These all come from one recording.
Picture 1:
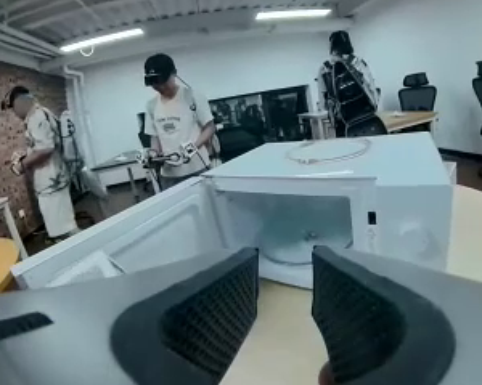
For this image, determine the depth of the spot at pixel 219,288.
I'd estimate 0.09 metres.
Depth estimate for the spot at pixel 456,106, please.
2.10 metres from the camera.
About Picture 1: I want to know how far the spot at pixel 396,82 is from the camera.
Looks like 2.96 metres.
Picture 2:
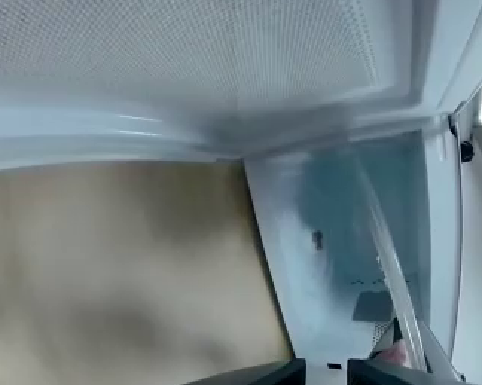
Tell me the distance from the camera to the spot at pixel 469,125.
About 2.64 metres from the camera.
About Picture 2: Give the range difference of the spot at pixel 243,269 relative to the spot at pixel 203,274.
About 0.05 metres further away.
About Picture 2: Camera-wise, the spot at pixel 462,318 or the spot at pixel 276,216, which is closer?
Looks like the spot at pixel 276,216.
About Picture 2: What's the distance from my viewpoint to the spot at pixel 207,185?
Maybe 0.27 metres.
